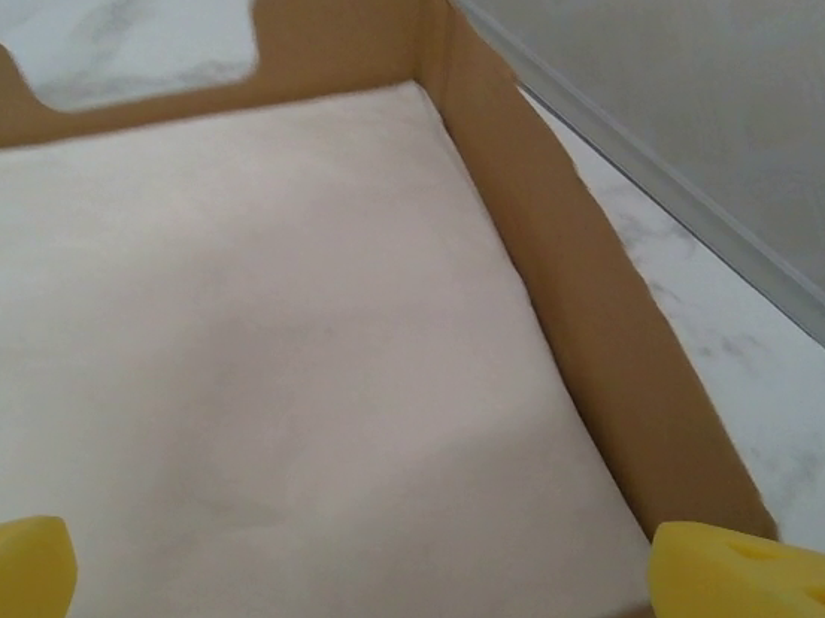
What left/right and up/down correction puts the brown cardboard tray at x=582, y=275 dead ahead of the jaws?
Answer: right: 5.9 cm, then up: 1.8 cm
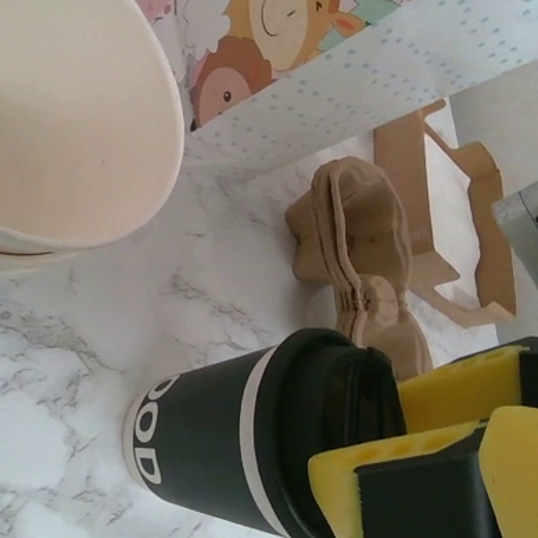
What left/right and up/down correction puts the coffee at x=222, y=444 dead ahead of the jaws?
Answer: right: 0.4 cm, then down: 9.8 cm
